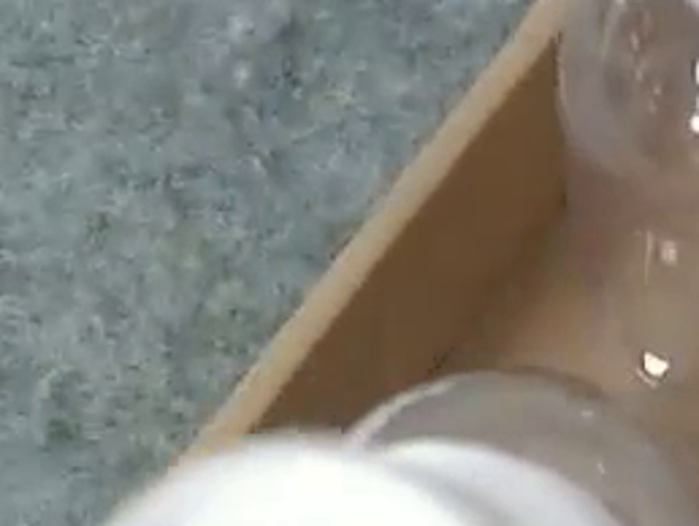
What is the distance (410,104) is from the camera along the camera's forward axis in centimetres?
25.4

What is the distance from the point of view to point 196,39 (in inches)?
10.47

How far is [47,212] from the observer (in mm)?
257

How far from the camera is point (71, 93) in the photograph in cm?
26.6

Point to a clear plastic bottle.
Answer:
[513, 492]

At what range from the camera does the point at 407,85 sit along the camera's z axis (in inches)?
10.04

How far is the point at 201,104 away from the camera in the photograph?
261mm

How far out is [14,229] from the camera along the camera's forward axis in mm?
256

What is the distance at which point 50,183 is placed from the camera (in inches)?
10.19
